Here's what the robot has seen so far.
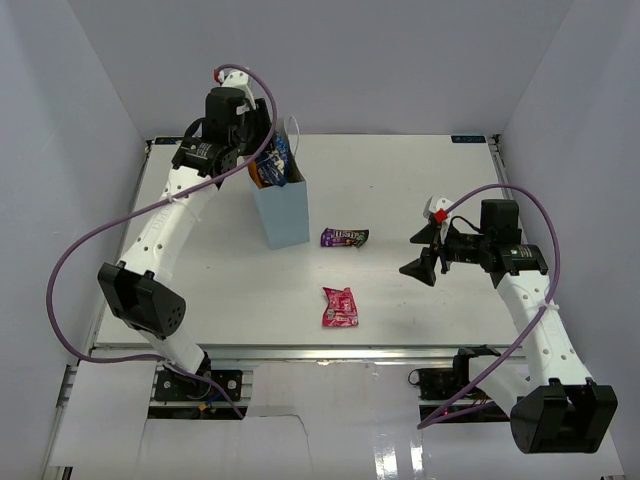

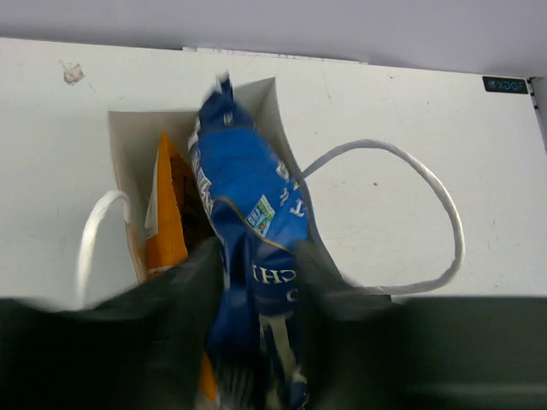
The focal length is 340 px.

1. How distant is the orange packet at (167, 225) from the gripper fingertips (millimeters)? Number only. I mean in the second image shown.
79
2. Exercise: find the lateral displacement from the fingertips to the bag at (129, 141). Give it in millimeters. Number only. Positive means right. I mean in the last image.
-79
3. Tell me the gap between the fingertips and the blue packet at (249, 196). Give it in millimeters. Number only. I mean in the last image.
22
